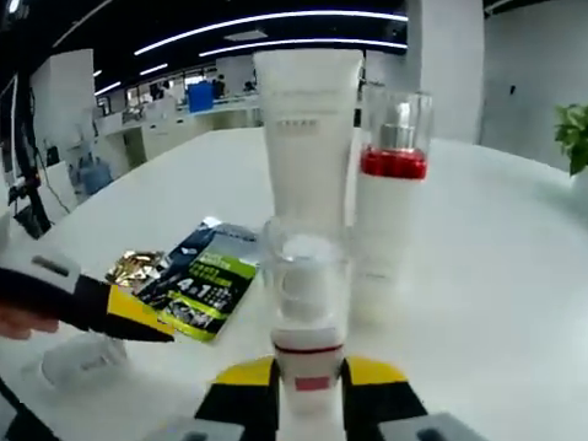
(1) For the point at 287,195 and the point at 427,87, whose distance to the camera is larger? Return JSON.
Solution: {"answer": "point at 427,87"}
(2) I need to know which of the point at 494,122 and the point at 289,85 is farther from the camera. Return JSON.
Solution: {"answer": "point at 494,122"}
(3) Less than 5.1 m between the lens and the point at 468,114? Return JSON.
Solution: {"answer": true}
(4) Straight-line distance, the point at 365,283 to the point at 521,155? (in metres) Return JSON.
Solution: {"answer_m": 2.98}
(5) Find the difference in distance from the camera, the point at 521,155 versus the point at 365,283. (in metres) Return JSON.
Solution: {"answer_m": 1.70}
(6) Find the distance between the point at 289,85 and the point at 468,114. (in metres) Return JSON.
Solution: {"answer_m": 2.86}
